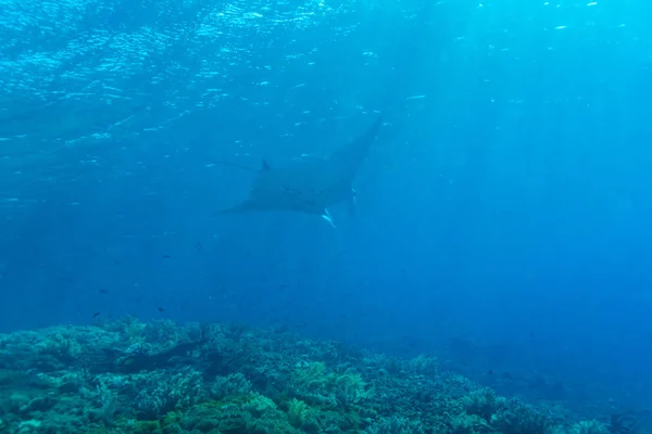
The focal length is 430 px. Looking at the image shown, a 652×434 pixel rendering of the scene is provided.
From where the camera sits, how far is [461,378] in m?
14.0

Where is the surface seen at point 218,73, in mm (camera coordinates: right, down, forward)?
(-5310, -7143, 21312)

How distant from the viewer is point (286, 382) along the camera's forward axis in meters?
8.37

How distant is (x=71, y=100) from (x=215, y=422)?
20.4 metres

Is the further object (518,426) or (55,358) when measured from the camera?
(55,358)

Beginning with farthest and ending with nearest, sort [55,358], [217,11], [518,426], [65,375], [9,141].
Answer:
1. [9,141]
2. [217,11]
3. [55,358]
4. [65,375]
5. [518,426]

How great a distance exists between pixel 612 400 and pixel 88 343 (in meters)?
23.1

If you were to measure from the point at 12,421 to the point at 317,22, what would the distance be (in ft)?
57.9

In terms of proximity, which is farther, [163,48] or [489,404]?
[163,48]

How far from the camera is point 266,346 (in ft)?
43.3

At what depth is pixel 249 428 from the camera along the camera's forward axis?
573cm

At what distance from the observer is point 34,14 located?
50.1 feet

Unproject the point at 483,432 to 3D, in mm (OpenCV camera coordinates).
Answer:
(2602, 3574, 7117)

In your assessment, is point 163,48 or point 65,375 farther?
point 163,48

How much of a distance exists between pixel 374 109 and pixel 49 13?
17.3 m

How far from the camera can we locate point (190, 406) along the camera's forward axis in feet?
21.8

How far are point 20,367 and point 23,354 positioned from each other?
45.4 inches

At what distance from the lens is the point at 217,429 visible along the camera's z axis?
5.65 metres

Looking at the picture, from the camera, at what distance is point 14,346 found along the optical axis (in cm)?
1164

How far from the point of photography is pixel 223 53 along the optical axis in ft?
65.1

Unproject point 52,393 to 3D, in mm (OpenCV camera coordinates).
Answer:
(-5008, 3236, 7871)

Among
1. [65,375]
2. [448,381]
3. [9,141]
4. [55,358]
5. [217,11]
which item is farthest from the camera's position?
[9,141]

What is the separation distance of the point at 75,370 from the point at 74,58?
14234 millimetres
